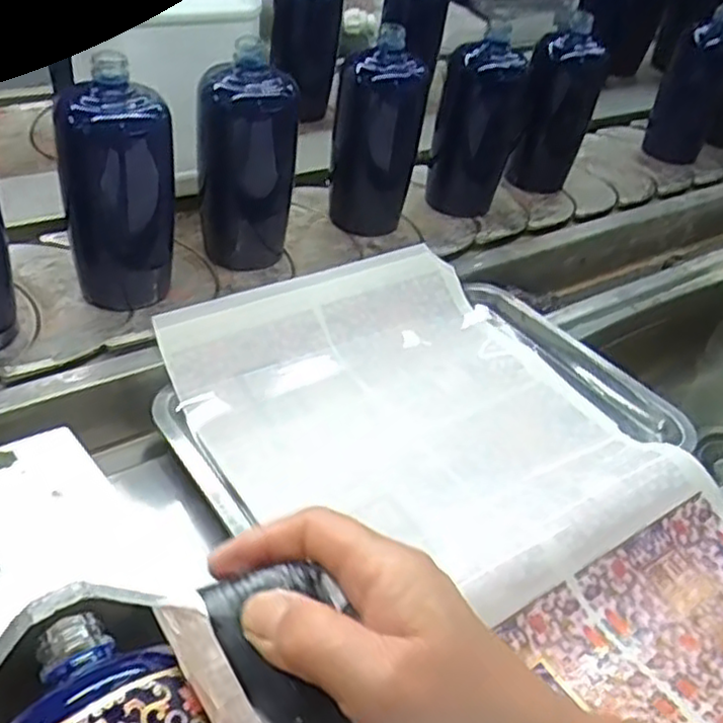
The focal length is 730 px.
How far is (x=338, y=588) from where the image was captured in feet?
0.848

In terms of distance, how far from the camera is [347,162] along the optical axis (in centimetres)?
72.1

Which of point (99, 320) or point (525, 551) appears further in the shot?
point (99, 320)

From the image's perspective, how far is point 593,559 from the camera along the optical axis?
458mm

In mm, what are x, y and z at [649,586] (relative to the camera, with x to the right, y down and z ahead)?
(180, 140, 457)

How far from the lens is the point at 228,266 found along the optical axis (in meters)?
0.670

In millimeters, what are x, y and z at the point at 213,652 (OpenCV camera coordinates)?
(-50, 98, 247)

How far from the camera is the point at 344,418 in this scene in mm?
555

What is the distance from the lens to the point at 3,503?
417mm

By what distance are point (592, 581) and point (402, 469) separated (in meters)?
0.143

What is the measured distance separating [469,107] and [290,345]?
34.0cm

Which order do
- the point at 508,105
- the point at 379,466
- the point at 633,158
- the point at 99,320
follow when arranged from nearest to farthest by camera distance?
the point at 379,466 < the point at 99,320 < the point at 508,105 < the point at 633,158

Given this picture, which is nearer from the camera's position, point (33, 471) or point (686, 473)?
point (33, 471)

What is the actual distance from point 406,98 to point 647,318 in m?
0.427

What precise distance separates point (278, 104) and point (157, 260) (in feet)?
0.536

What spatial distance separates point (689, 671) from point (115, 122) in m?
0.516

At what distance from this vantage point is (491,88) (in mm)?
749

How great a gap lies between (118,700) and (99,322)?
1.336ft

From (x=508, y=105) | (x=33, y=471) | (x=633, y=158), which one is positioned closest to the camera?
(x=33, y=471)

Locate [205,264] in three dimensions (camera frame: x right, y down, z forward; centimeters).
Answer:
(-14.2, -8.8, 66.6)

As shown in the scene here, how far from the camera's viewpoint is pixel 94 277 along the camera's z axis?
59.0 centimetres

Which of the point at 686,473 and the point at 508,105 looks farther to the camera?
the point at 508,105

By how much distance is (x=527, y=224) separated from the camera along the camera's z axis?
0.819 meters
